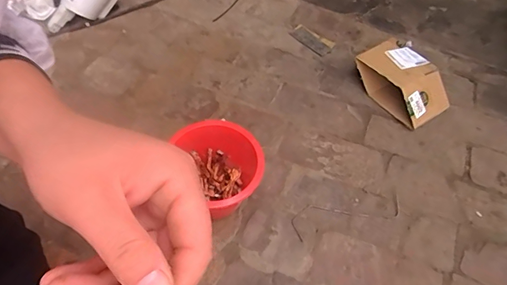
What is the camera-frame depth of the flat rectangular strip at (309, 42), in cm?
112.1
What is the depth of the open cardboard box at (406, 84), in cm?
95.9
